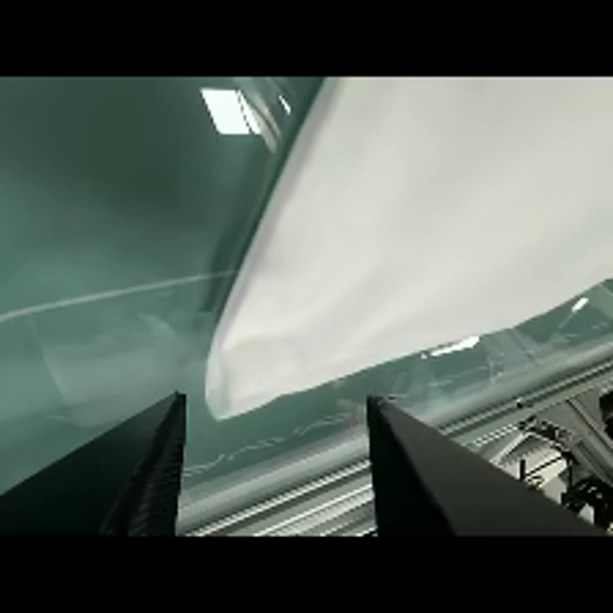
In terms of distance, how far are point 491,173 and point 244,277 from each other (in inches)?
3.19

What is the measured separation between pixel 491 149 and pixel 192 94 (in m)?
0.098

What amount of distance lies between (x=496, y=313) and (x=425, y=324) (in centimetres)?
5.1

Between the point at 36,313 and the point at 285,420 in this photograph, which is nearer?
the point at 36,313

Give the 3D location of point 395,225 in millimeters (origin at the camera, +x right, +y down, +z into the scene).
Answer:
(31, -26, 188)

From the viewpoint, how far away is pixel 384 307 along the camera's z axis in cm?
22.9

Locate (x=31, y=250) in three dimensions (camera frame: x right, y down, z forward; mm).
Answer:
(-50, -13, 129)

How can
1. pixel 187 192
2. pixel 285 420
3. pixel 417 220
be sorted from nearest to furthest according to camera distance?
pixel 187 192, pixel 417 220, pixel 285 420

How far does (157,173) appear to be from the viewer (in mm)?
129

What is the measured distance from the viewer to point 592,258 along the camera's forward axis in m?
0.301

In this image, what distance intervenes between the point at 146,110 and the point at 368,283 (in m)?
0.108

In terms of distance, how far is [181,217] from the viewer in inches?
5.59

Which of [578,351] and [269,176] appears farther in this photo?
[578,351]

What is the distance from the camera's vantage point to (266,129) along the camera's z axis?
135 mm

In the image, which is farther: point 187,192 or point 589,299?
point 589,299

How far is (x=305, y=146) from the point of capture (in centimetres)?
14.4

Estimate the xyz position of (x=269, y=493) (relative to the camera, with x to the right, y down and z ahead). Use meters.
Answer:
(-0.008, 0.091, 0.337)

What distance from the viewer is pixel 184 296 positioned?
16.5 centimetres

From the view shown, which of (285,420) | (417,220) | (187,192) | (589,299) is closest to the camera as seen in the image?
(187,192)

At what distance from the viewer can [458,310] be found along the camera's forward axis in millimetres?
267

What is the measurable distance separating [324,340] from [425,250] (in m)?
0.045

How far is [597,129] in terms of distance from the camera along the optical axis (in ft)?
0.684

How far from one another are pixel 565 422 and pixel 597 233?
212 millimetres
